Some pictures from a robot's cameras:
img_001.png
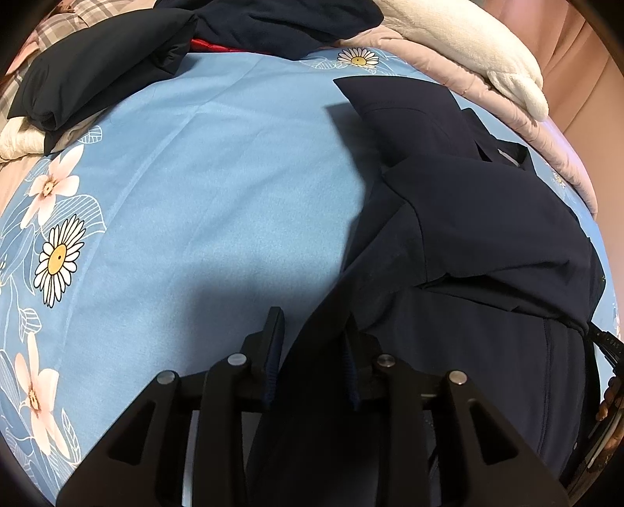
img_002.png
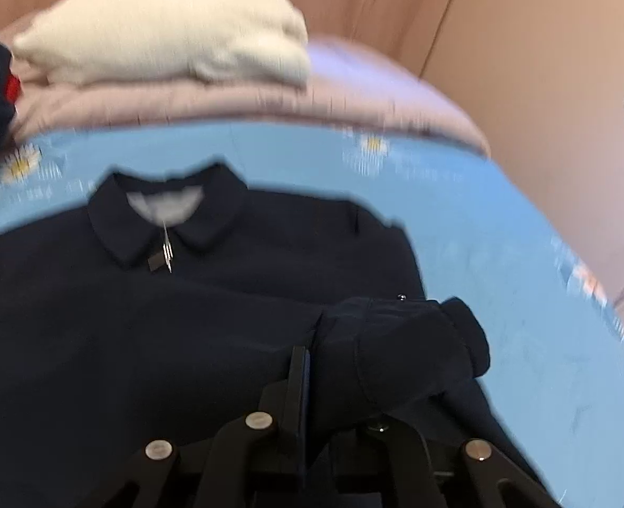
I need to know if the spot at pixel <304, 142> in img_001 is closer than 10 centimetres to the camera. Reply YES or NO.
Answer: NO
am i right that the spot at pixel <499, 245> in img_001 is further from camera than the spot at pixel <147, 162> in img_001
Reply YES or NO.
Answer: NO
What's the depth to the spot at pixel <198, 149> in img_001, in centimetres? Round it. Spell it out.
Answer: Sixteen centimetres
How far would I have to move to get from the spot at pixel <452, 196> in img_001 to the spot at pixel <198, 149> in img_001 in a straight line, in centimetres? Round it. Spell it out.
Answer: Eighteen centimetres
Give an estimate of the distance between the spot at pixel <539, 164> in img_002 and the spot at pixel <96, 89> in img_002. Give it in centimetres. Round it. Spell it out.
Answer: One hundred twenty-one centimetres
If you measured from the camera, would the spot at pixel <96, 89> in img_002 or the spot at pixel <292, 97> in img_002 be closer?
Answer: The spot at pixel <96, 89> in img_002
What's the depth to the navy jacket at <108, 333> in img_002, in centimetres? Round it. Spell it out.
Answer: Twenty-one centimetres
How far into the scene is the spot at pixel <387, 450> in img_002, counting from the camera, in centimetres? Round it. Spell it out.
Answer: Seven centimetres
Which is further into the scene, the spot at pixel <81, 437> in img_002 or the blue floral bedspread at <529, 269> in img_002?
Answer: The blue floral bedspread at <529, 269> in img_002
